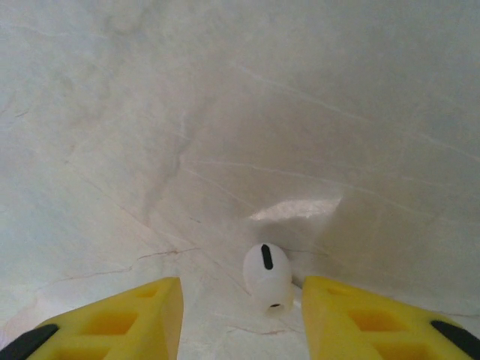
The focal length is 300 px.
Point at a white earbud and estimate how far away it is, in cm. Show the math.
Location: (268, 275)
Opposite edges: (263, 243), (272, 313)
Apparent size = √((272 − 263)² + (313 − 243)²) = 71 px
Actual size ≈ 2.3 cm
Depth = focal length × actual size ÷ apparent size = 300 × 2.3 ÷ 71 = 9.7 cm
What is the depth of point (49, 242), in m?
0.165
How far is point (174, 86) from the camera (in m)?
0.084
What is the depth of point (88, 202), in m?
0.130
